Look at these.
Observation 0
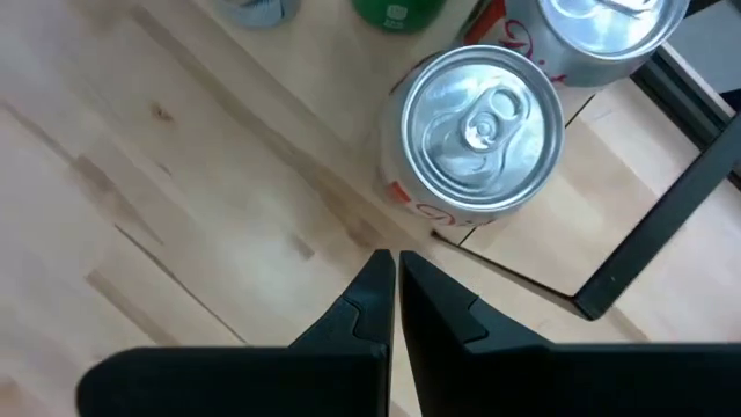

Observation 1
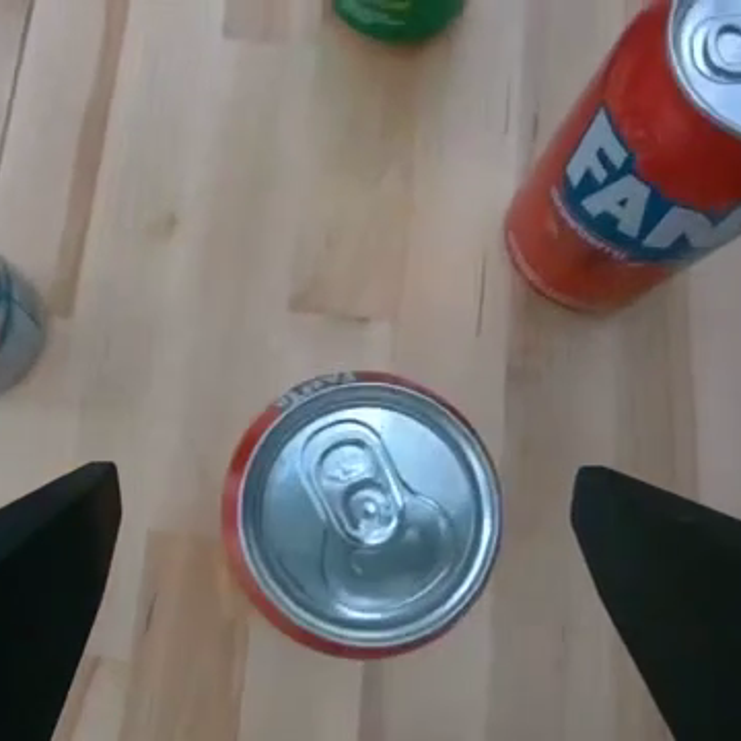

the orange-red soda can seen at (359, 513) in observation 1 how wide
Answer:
0.058 meters.
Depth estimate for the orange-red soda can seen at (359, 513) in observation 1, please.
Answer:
0.138 meters.
